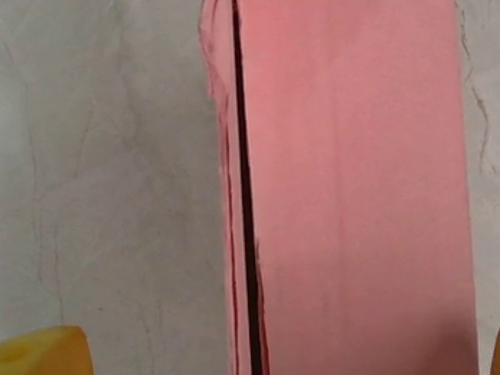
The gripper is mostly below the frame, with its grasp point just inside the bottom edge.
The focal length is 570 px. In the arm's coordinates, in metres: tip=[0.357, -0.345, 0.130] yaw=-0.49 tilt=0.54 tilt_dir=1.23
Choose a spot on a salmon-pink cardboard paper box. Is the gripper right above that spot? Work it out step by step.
Salmon-pink cardboard paper box: at (333, 69)
Where the gripper would land: (291, 356)
Error right in the image ≈ 0.007 m
Error up in the image ≈ 0.048 m
Image right, in the arm's axes = (cos(yaw), sin(yaw)) = (cos(-0.49), sin(-0.49)) = (0.882, -0.471)
Image up, in the arm's axes = (-sin(yaw), cos(yaw)) = (0.471, 0.882)
Move = error right · image right + error up · image up = 0.007 · (0.882, -0.471) + 0.048 · (0.471, 0.882) = (0.029, 0.039) m
New position = tip + move = (0.357, -0.345) + (0.029, 0.039) = (0.386, -0.306) m
Length of the move = √(0.029² + 0.039²) = 0.049 m
Lined up (within 0.02 m)? 0.049 ≥ 0.02, so no
